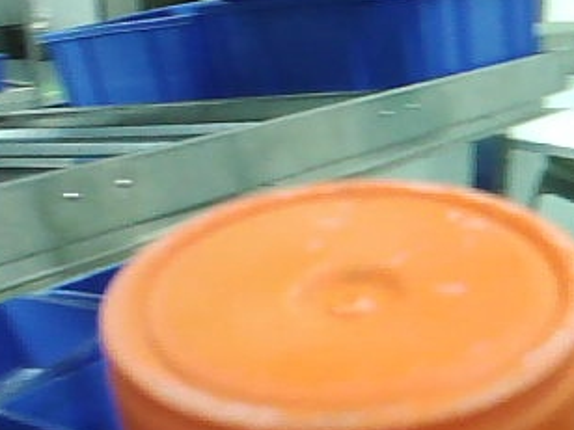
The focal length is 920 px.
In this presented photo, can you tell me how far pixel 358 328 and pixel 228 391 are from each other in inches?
0.52

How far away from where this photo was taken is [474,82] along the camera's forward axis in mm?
1106

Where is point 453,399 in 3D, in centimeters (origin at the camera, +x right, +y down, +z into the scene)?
(1.3, 1.4, 6.9)

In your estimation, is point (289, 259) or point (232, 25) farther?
point (232, 25)

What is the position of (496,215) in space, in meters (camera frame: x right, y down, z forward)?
(0.022, 0.000, 0.093)

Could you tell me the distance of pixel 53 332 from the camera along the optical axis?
7.514ft

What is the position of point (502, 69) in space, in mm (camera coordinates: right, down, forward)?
(271, -184, 1147)

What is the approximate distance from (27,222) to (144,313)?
2.631 ft

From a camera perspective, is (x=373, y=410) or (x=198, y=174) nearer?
(x=373, y=410)

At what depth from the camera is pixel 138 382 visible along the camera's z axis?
0.249 feet

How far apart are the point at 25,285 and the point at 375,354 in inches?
32.80

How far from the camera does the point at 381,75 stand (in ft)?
3.821

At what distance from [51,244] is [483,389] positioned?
0.835 metres

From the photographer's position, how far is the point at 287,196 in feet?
0.327

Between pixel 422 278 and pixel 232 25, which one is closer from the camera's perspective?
pixel 422 278

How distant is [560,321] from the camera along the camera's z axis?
0.076m

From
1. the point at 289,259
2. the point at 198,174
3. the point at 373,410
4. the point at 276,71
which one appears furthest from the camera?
the point at 276,71

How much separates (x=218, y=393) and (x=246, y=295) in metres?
0.014

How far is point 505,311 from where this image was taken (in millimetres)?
79

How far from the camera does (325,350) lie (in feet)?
0.248

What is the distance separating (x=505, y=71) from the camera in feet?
3.776

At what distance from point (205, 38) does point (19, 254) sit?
54.1 centimetres

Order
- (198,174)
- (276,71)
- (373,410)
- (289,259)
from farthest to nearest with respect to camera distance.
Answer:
(276,71)
(198,174)
(289,259)
(373,410)
